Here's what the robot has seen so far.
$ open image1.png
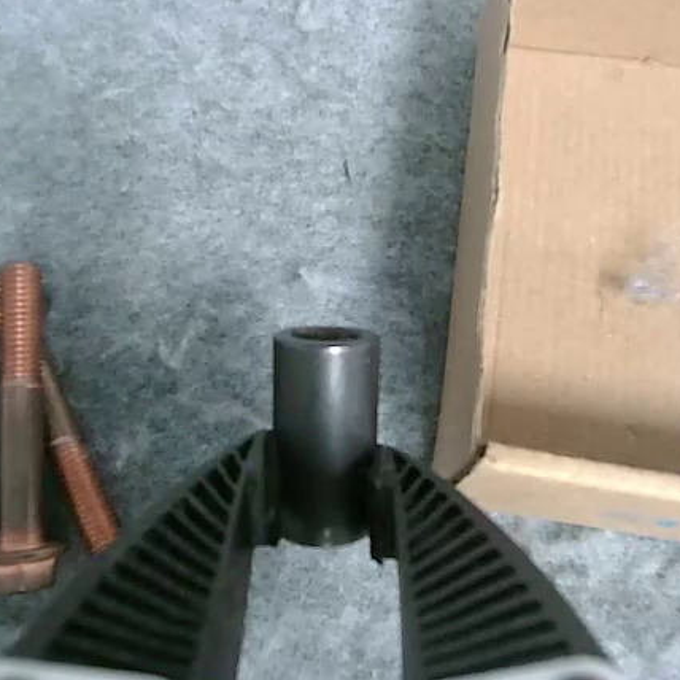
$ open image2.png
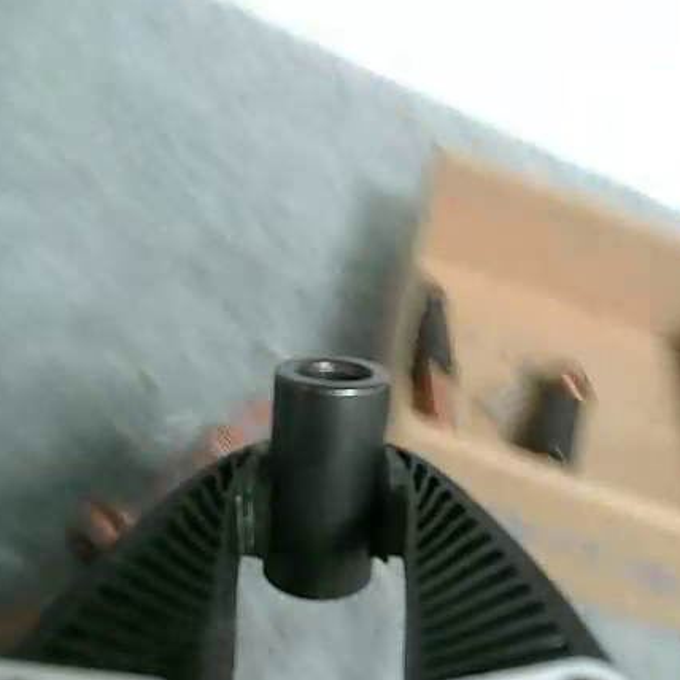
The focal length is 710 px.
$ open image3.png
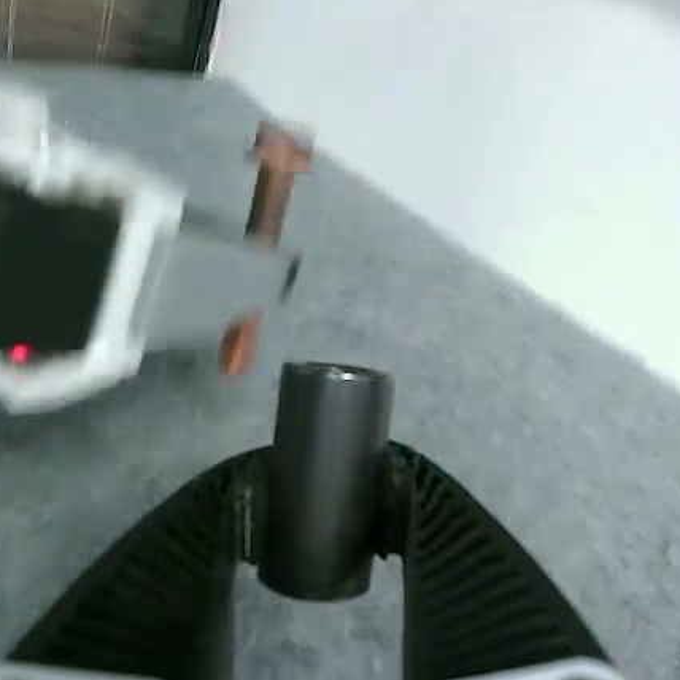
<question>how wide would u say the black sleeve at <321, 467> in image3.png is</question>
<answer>19 mm wide.</answer>
